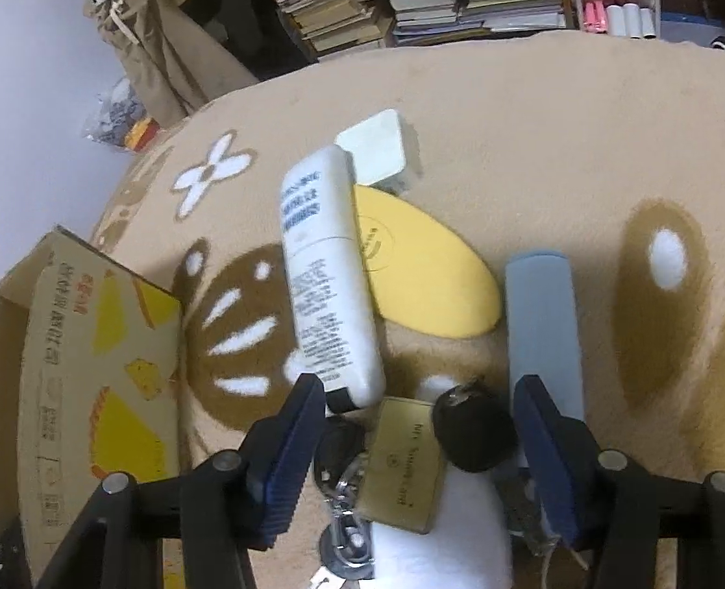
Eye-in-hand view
**Determine the distance from the surface at 155,23 to the brass tag at 399,475. Answer in m. Leave out the unit.**
1.122

**how far is it the surface at 586,194 to the surface at 222,290
Answer in m. Leave out the unit.**
0.220

**Which is nearer to us in this shot, the surface at 383,276 or the surface at 596,316?**
surface at 596,316

**Give me the range from the camera to the brass tag at 399,475. Answer in m. Leave out the unit.**
0.136

**Would you say the surface at 586,194 or the surface at 155,23 is farther from the camera?**
surface at 155,23

